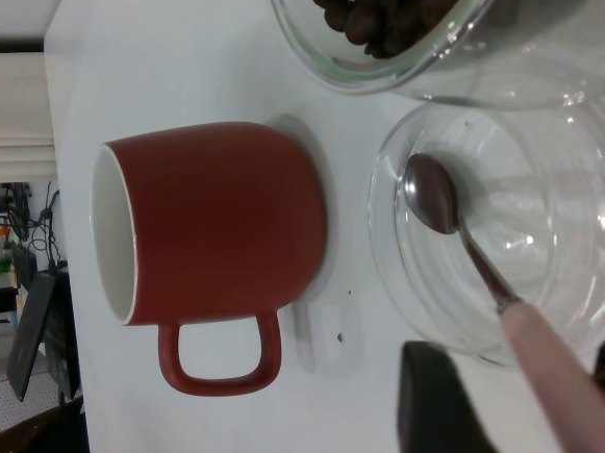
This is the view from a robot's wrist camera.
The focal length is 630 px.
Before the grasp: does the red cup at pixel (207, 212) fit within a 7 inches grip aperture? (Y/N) Y.
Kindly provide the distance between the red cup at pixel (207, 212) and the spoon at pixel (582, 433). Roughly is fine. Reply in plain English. Measured in 3D, the distance from the red cup at pixel (207, 212) to the spoon at pixel (582, 433) is 16 centimetres.
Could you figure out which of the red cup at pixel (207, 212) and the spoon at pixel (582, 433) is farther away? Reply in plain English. Of the red cup at pixel (207, 212) and the spoon at pixel (582, 433), the more distant from the viewpoint is the red cup.
